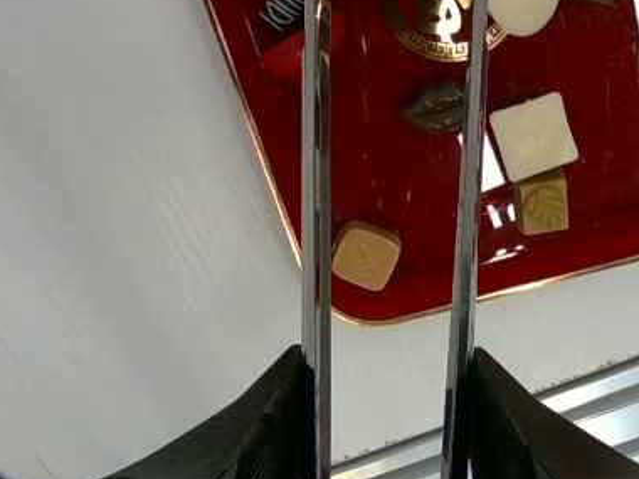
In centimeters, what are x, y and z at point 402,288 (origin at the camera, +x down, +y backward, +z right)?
(2.1, -27.7, 3.6)

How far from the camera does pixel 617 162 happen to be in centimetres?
25.5

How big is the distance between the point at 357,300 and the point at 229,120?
88 millimetres

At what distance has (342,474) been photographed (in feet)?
1.056

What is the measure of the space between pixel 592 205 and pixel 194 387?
19.6 centimetres

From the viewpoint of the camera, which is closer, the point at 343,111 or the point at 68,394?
the point at 343,111

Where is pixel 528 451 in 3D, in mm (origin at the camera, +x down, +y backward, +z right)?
(28, -84, 28)

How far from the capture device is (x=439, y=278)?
276 mm

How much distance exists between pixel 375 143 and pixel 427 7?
0.177ft

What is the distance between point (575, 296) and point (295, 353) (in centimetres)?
17.9

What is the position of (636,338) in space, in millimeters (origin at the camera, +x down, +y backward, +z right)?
(45, -281, 143)

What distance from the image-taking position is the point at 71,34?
0.876 feet

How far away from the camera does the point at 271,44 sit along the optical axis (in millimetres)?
254

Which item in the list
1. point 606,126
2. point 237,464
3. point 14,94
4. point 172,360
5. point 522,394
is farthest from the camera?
point 172,360

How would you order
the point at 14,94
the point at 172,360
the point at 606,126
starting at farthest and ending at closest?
the point at 172,360
the point at 14,94
the point at 606,126

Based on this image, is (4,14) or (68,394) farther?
(68,394)

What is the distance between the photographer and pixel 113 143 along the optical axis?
0.279 metres

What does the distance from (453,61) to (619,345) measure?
0.147m

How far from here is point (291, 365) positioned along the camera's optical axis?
0.135 meters

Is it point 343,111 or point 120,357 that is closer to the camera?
point 343,111

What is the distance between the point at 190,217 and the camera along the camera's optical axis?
286 mm

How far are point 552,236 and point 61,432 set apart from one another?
0.817 ft

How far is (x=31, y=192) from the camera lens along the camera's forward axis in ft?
0.951
